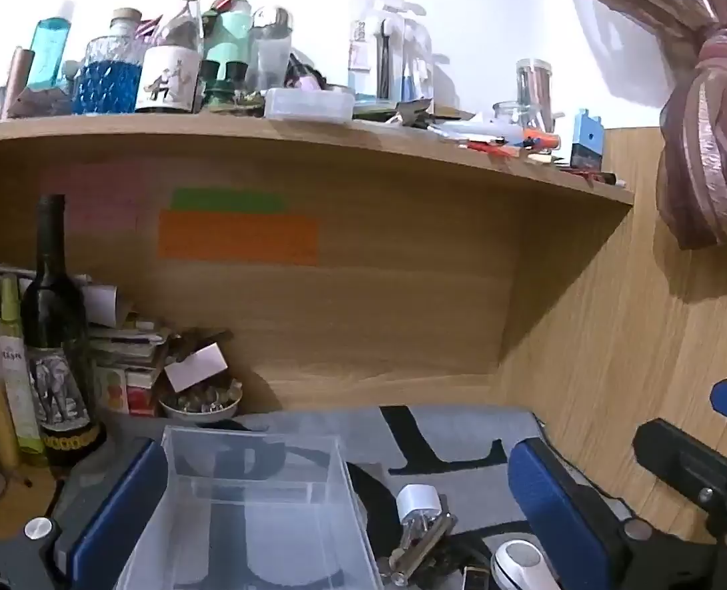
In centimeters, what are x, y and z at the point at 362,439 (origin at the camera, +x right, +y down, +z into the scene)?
(0.0, 18.3, 49.9)

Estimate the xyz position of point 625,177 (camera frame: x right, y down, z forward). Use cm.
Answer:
(32.1, -14.9, 41.4)

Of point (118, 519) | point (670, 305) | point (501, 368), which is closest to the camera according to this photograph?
point (118, 519)

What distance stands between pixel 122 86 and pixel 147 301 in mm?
299

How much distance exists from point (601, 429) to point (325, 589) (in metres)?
0.375

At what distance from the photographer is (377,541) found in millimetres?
330

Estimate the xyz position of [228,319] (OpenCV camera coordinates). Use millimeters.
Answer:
(-181, 32, 528)

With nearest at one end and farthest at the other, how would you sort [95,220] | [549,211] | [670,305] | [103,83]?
[103,83] < [670,305] < [95,220] < [549,211]

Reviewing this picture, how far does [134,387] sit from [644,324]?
58.3 centimetres

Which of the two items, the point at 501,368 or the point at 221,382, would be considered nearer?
the point at 221,382

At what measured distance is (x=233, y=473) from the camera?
14.00 inches

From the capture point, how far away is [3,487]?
26.8 centimetres

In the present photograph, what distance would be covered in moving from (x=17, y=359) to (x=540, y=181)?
0.550 meters

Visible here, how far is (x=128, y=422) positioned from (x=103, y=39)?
402 millimetres

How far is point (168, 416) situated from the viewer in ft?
1.421

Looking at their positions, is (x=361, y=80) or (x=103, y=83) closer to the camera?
(x=103, y=83)

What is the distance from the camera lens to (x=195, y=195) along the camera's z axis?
478 mm

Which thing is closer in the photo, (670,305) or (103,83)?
(103,83)

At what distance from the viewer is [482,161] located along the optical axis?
0.339 meters

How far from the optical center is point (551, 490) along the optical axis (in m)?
0.081

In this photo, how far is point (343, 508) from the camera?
1.002ft

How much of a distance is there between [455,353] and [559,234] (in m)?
0.248

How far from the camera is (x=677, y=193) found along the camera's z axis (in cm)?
26.9
